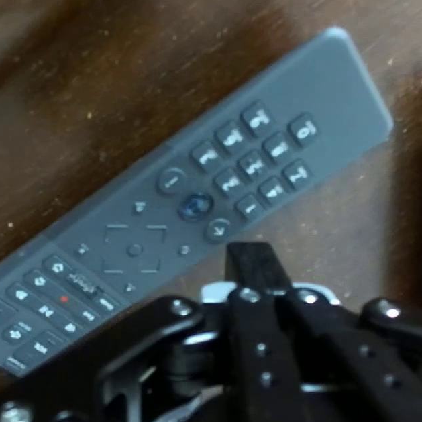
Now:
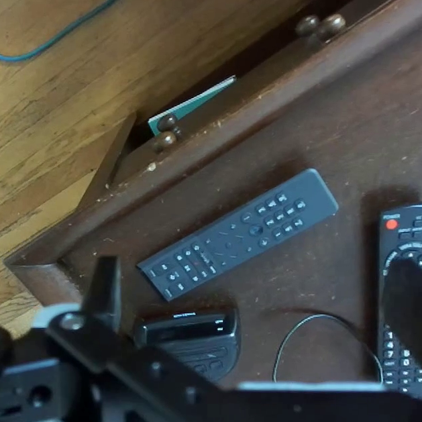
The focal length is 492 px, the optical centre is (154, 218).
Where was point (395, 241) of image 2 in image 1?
out of view
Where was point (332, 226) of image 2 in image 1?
[355, 164]
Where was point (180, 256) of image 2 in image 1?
[23, 291]
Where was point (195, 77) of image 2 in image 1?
out of view
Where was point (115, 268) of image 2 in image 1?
on the gripper
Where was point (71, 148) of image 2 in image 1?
out of view
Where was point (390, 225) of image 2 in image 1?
out of view
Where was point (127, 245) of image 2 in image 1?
out of view
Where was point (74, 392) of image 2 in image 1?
on the gripper
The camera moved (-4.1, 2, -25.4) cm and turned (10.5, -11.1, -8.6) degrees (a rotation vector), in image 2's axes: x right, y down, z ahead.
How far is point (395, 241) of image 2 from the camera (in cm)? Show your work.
In image 1: out of view, so can't triangulate
Depth by eye ≈ 40.5 cm
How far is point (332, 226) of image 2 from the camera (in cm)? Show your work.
In image 1: (355, 164)
Lens distortion: small
With the camera's turn undone = (355, 164) rotated by (-10.5, 11.1, 8.6) degrees = (478, 295)
Shift in x = 478 - 332 = 146 px
Pixels from centre = 478 - 154 = 324 px
Depth = (focal length × move right - pixels from centre × move ahead) / shift = (492 × (-4.1) - 324 × (-25.4)) / 146 = (-2017.2 - (-8229.6)) / 146 = 6212.4 / 146 = 42.6 cm
